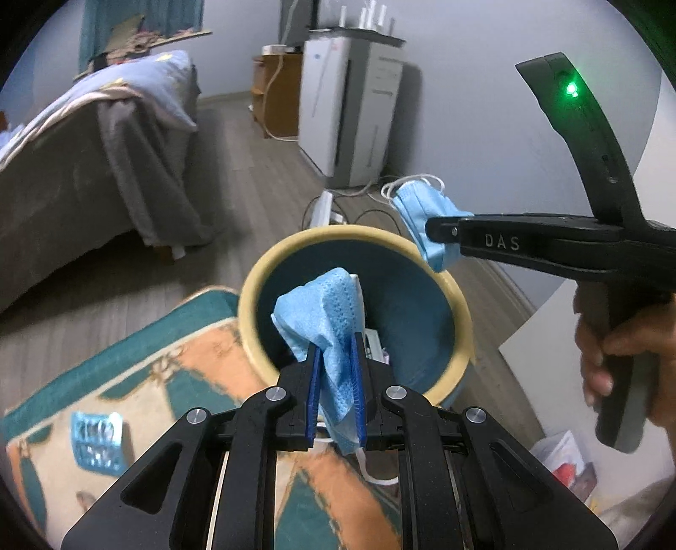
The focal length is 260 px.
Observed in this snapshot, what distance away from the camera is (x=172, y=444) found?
4.8cm

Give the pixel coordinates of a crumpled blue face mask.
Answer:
(325, 313)

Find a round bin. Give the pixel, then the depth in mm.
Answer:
(463,334), 261 mm

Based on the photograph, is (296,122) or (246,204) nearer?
(246,204)

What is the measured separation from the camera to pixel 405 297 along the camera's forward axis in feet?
1.26

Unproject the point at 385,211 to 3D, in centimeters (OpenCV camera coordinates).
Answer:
(16.3, -23.6, 87.7)

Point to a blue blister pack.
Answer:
[97,436]

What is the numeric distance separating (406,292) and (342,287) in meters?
0.27

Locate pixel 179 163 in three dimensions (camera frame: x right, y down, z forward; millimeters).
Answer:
(-543, -394, 708)

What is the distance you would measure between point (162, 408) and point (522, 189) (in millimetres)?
800

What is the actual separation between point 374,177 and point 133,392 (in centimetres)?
100.2

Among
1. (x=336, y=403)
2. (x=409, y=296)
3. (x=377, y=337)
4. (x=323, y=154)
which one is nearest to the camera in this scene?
(x=336, y=403)

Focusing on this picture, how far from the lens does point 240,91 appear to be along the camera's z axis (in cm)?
219.3

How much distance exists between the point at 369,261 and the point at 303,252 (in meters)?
0.10

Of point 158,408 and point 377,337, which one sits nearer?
point 158,408

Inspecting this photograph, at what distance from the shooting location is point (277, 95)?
1.09m

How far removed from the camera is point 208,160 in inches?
41.10

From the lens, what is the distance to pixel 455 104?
0.59 meters

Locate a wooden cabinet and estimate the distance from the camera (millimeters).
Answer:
[275, 93], 1075 millimeters

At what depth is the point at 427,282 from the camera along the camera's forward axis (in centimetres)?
33.7

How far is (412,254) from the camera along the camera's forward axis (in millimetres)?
343

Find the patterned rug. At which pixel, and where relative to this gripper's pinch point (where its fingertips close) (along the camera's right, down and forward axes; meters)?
[169, 381], offset (-0.172, 0.069, 0.079)
